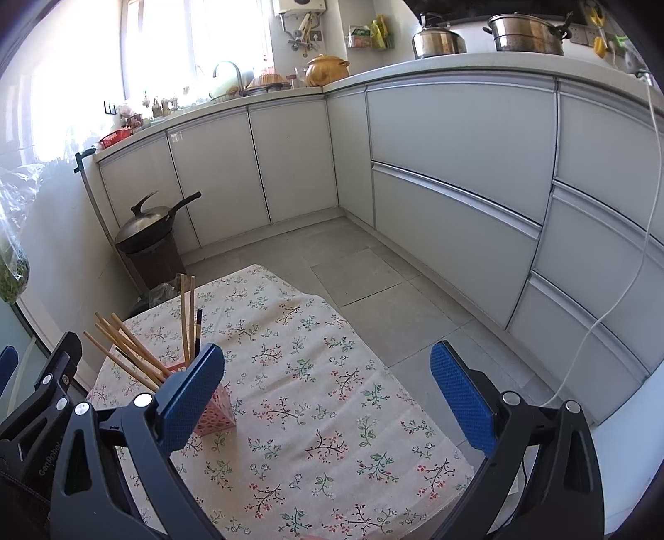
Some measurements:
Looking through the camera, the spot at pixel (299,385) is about 37.8 cm away.
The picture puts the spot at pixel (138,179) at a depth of 92.2 cm.
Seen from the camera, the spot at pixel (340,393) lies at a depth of 35.8 cm.
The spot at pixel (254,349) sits 45.1 cm from the camera.
